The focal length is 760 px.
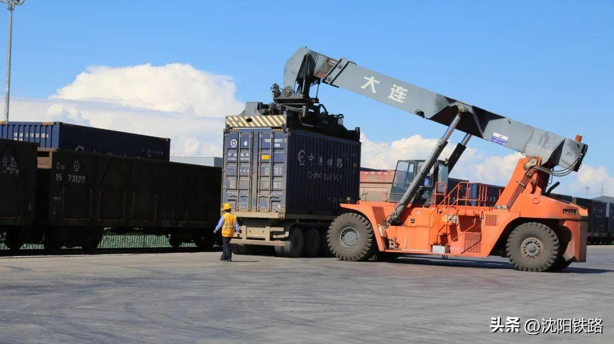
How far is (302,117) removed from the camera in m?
22.6

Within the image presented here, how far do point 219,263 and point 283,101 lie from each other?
598 centimetres

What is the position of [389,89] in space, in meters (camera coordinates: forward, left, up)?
(21.34, -2.31, 2.31)

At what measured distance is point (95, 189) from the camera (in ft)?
74.8

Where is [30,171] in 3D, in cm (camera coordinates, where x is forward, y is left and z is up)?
(2069, 750, 2)

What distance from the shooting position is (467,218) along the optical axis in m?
19.6

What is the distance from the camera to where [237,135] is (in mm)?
22734

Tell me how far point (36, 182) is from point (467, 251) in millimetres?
11709

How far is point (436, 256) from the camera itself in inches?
1112

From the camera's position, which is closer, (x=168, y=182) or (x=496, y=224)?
(x=496, y=224)

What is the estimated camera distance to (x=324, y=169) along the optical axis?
23.8 metres

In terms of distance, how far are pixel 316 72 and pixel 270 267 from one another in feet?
21.8

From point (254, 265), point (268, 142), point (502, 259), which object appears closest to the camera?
point (254, 265)

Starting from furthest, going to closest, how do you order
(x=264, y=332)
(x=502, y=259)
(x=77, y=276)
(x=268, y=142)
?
(x=502, y=259) → (x=268, y=142) → (x=77, y=276) → (x=264, y=332)

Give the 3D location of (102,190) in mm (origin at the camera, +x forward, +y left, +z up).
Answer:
(23031, 6186, -558)

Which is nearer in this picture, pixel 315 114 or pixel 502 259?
pixel 315 114

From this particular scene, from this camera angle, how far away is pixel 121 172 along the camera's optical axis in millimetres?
23812

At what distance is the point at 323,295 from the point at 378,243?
838 cm

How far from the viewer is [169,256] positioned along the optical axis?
21484 mm

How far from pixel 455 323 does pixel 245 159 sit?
13.5 metres

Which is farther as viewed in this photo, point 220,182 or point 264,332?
point 220,182

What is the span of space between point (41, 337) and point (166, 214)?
58.1ft

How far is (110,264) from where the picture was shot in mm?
17453
